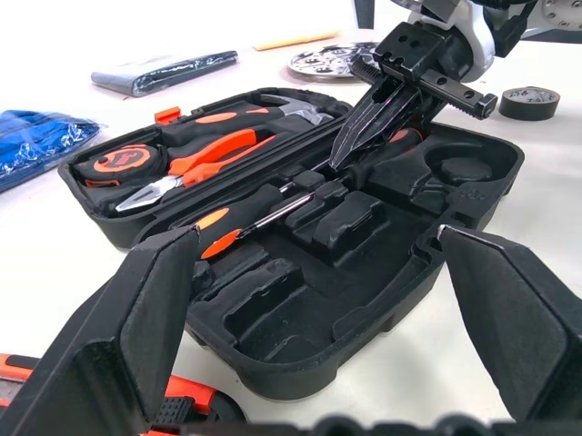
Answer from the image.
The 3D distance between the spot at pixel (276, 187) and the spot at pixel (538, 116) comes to 28 centimetres.
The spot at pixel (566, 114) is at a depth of 35 centimetres.
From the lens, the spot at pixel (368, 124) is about 25 centimetres away.
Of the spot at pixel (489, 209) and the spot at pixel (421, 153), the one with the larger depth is the spot at pixel (421, 153).
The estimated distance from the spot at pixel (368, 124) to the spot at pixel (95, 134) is 31 centimetres.
